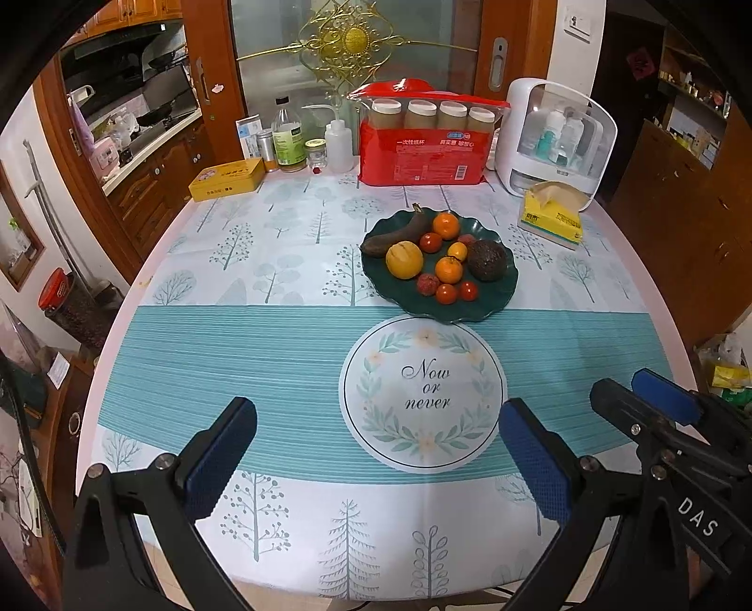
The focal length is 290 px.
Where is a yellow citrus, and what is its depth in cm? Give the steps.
Location: (404, 260)
Opposite edges: (396, 243), (413, 277)
Size in pixels = sqrt((413 - 396)^2 + (277 - 243)^2) = 38 px
Actual size ≈ 5.1 cm
Distance from the camera = focal length * actual size / size in pixels = 290 * 5.1 / 38 = 38.9 cm
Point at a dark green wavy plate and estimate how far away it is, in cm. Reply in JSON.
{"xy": [498, 301], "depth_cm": 37.5}
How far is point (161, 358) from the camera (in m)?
0.34
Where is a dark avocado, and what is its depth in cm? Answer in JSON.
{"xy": [486, 260], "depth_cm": 37.2}
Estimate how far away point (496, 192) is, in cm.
57.5
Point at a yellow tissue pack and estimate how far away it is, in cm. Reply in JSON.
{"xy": [552, 221], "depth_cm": 45.1}
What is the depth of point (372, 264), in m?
0.41
